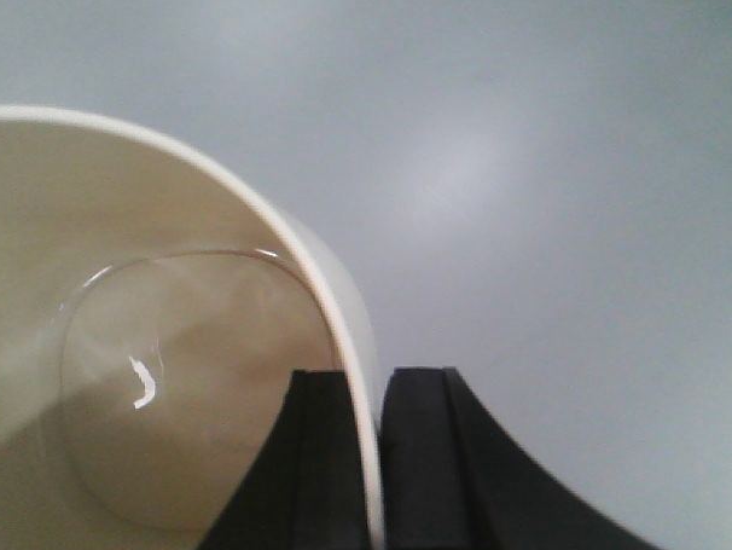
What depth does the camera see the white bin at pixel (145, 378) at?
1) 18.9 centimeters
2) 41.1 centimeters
1)
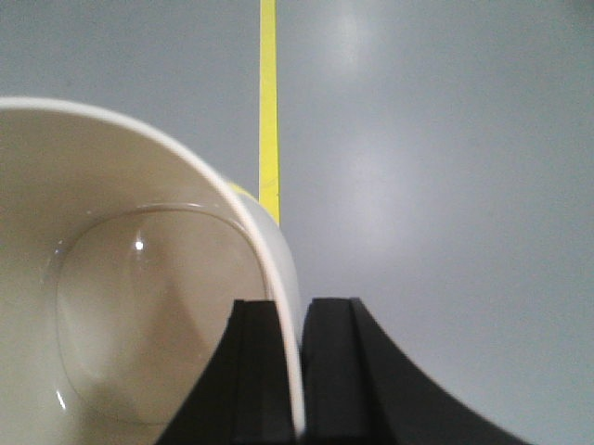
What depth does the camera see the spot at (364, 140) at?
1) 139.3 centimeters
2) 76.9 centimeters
1)
